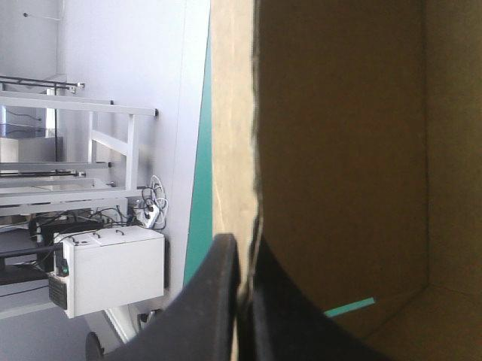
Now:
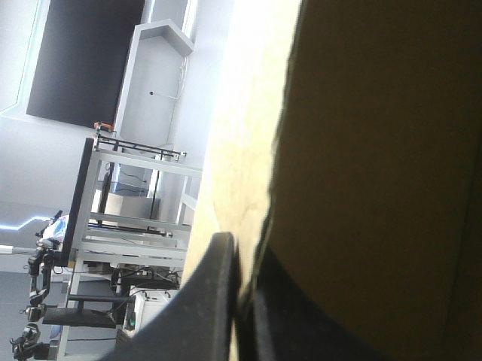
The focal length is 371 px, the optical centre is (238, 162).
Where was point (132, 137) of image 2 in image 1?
[12, 70]
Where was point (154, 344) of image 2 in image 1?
on the gripper
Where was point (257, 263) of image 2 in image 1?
on the gripper
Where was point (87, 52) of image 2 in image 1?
out of view
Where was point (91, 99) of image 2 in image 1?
out of view
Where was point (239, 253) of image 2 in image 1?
moved
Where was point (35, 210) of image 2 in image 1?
out of view
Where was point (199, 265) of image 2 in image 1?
on the gripper
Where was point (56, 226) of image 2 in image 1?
out of view
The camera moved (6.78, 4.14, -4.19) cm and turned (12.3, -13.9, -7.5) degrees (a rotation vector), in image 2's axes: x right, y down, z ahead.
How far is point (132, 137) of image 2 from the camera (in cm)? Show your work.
Match in image 1: (12, 70)
Lens distortion: small
With the camera's turn undone = (12, 70) rotated by (-12.3, 13.9, 7.5) degrees = (133, 137)
Shift in x = 133 - 132 = 1 px, too small to triangulate
Estimated depth ~ 587.0 cm
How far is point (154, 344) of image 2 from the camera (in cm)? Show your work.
Match in image 1: it moves with the camera, so can't triangulate
Estimated depth ~ 6.2 cm
